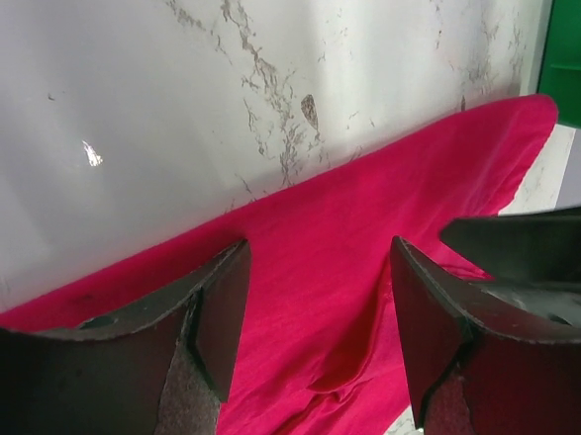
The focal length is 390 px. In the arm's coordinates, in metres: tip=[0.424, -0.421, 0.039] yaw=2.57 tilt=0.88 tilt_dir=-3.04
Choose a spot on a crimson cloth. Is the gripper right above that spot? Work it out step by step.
Crimson cloth: at (320, 371)
Where the gripper would land: (288, 232)
Error right in the picture ~ 0.018 m
Error up in the picture ~ -0.088 m
Picture right, in the arm's axes = (cos(yaw), sin(yaw)) = (cos(2.57), sin(2.57)) = (-0.841, 0.541)
Picture up, in the arm's axes = (-sin(yaw), cos(yaw)) = (-0.541, -0.841)
Move = error right * picture right + error up * picture up = 0.018 * (-0.841, 0.541) + (-0.088) * (-0.541, -0.841) = (0.032, 0.084) m
New position = tip + move = (0.424, -0.421) + (0.032, 0.084) = (0.456, -0.337) m
Length of the move = sqrt(0.032**2 + 0.084**2) = 0.090 m
Lined up (within 0.02 m)? 0.090 >= 0.02, so no
